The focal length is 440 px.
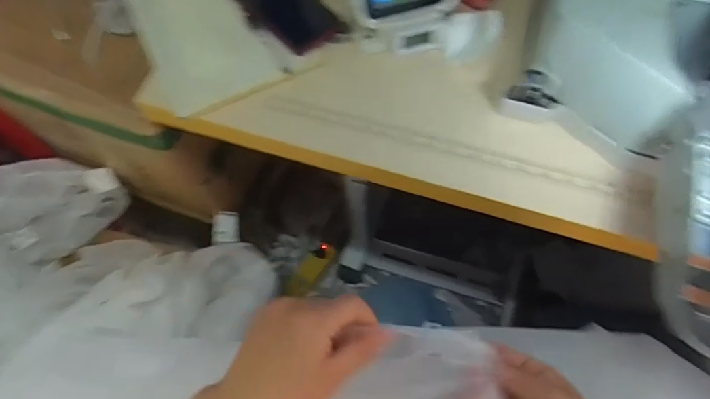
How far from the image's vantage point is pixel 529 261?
1.013m

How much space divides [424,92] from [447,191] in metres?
0.149

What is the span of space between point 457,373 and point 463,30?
404 mm

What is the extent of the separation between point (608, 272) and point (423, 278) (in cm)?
44.4

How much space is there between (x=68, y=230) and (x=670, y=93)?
963 mm

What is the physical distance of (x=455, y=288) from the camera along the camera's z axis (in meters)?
1.136

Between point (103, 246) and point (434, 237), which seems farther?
point (434, 237)

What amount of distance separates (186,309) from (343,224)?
1.783ft

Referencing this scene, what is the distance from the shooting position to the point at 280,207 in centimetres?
116.7

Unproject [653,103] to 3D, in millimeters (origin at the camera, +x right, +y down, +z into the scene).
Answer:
(270, -87, 400)

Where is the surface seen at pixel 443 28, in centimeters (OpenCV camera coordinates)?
(11.0, -21.1, 54.7)

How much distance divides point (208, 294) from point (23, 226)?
14.15 inches

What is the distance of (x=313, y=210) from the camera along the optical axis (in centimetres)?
115.0

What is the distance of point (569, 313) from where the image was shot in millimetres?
872

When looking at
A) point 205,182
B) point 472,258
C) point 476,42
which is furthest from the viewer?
point 472,258

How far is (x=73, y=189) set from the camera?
814 mm

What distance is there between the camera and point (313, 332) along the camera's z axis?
0.938 feet

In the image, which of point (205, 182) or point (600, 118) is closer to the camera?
point (600, 118)

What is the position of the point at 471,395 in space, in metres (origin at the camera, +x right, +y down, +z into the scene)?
(0.085, 0.143, 0.323)

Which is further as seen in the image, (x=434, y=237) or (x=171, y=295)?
(x=434, y=237)

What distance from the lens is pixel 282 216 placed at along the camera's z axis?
1.174 meters

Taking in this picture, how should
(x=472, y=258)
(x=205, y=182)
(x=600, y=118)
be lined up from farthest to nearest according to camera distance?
(x=472, y=258) → (x=205, y=182) → (x=600, y=118)

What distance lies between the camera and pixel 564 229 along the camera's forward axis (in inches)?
17.31
